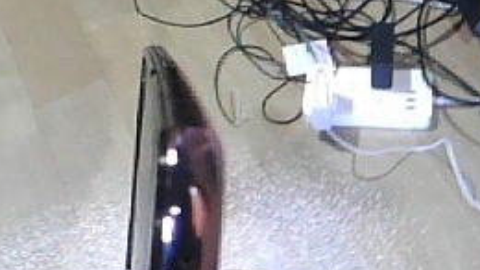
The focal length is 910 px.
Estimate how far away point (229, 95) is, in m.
1.41
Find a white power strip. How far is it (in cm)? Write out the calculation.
Position in the image: (338, 97)
Edges: (303, 98), (431, 98)
Apparent size = 431 - 303 = 128 px
Real size ≈ 18.0 cm
Distance from the camera = focal length · real size / apparent size = 910 · 18.0 / 128 = 128.0 cm
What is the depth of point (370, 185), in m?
1.28
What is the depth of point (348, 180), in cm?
129.3
